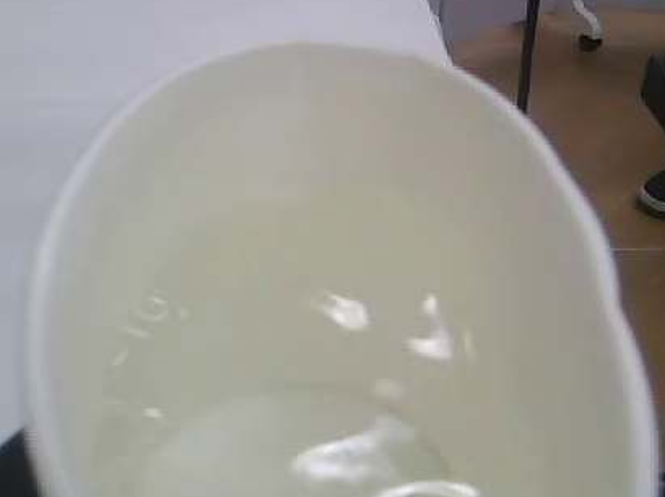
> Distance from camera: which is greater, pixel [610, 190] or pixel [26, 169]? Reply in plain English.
Farther: pixel [610, 190]
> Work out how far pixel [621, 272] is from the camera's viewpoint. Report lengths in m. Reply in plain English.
Roughly 1.32 m from the viewpoint.
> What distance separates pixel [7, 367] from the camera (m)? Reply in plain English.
I'd say 0.27 m.
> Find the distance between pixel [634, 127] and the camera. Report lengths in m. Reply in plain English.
I'd say 1.66 m.
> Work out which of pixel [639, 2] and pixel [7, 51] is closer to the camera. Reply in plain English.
Pixel [7, 51], by the look of it.
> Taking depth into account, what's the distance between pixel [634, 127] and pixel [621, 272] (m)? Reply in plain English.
Close to 0.47 m.
